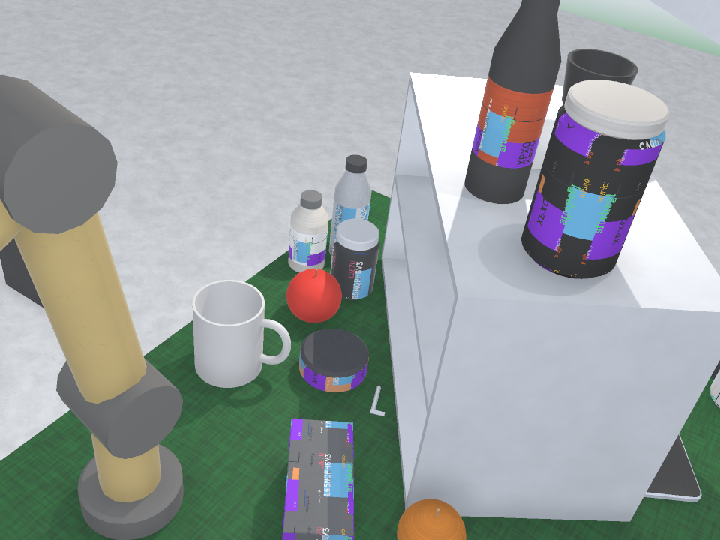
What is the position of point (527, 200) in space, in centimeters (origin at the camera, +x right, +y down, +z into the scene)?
(16.4, -6.8, 73.6)

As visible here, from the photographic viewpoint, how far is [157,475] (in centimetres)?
73.4

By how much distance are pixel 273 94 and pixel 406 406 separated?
300.8 centimetres

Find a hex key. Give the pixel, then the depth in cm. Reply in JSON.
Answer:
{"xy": [375, 403], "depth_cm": 89.9}

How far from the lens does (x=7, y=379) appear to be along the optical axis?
2083 millimetres

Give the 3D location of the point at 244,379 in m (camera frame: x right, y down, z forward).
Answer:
(-0.139, 0.132, 0.901)

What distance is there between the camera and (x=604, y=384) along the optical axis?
0.68 metres

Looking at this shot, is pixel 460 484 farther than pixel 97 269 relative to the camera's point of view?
Yes

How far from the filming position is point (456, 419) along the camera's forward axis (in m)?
0.70

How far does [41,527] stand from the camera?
2.400ft

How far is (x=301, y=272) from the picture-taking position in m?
0.99

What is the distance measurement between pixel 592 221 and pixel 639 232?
5.38 inches

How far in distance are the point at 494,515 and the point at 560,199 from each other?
0.37 m

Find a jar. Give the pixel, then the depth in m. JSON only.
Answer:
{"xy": [593, 177], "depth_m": 0.578}

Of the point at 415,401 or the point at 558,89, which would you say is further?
the point at 558,89

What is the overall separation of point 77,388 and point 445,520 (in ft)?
1.18

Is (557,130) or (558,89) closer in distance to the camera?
(557,130)

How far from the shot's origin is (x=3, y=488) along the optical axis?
0.76m

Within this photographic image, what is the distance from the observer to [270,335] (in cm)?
97.9
